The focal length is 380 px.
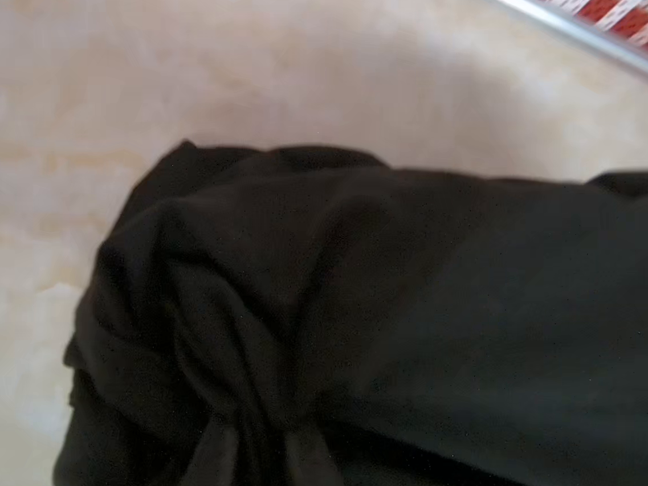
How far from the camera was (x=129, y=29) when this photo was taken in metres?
0.194

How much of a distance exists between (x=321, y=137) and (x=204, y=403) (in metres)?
0.167

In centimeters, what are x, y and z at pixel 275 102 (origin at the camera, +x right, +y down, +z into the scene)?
(-2.9, -7.7, 21.6)

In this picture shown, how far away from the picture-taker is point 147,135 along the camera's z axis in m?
0.189

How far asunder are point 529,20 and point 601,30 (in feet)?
0.318

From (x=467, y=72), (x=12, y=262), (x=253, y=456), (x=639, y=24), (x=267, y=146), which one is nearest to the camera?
(x=253, y=456)

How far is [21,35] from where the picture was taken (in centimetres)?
17.4

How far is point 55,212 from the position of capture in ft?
0.552

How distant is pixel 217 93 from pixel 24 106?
102mm

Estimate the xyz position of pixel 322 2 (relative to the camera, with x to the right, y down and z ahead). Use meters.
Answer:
(-0.002, -0.146, 0.239)

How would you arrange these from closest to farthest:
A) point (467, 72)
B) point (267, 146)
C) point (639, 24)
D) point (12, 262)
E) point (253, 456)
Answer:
1. point (253, 456)
2. point (12, 262)
3. point (267, 146)
4. point (467, 72)
5. point (639, 24)

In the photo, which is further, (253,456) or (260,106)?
(260,106)

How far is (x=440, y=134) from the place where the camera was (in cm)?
25.0

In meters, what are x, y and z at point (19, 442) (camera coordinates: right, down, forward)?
(-0.131, 0.080, 0.152)

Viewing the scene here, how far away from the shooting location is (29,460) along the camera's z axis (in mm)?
153

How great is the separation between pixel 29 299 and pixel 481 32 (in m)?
0.314

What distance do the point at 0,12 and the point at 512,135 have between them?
0.314 meters

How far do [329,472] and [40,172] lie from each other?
0.184 m

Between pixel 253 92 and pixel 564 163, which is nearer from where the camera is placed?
pixel 253 92

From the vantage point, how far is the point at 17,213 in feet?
0.533

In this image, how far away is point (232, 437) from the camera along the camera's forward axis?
0.079 meters

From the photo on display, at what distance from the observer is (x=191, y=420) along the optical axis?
84mm

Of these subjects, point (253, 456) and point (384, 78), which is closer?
point (253, 456)
